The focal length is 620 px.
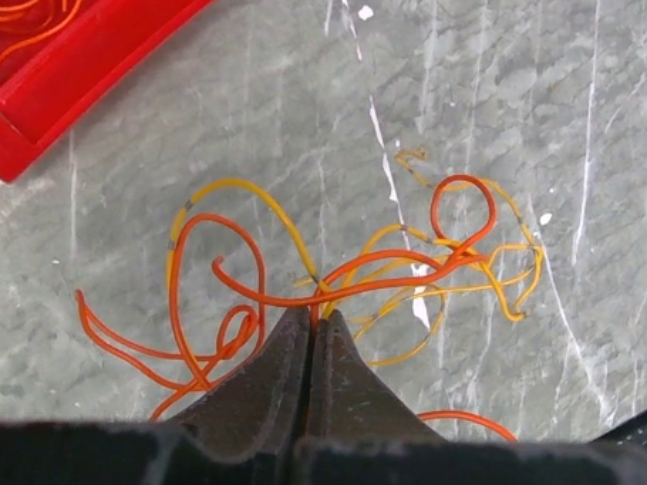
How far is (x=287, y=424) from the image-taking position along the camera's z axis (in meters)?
0.08

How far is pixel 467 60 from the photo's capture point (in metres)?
0.30

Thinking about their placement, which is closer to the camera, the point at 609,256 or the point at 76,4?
the point at 76,4

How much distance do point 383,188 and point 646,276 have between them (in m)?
0.18

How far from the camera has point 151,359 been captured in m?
0.25

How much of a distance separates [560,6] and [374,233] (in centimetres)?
16.3

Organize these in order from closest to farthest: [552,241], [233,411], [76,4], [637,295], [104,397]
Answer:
[233,411] < [76,4] < [104,397] < [552,241] < [637,295]

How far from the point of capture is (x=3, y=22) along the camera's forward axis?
0.680ft

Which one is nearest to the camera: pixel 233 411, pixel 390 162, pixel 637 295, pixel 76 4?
pixel 233 411

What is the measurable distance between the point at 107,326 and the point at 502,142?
20.7 cm

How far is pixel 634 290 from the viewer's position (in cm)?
35.2

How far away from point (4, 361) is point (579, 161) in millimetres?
292

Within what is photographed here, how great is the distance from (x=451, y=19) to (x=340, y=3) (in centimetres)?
5.9

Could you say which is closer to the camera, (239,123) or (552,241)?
(239,123)

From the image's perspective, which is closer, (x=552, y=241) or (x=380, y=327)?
(x=380, y=327)

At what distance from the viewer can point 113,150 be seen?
0.801 ft

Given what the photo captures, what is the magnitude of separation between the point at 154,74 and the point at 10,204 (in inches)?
2.91

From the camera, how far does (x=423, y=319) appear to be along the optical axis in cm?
30.0

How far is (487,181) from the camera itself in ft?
1.02

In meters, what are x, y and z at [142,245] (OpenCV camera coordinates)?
(-0.072, 0.001, 0.250)

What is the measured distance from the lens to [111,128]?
0.799 feet

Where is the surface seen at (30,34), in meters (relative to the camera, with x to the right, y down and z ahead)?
(-0.105, -0.074, 0.223)

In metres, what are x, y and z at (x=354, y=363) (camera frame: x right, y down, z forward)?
(0.005, 0.021, 0.104)
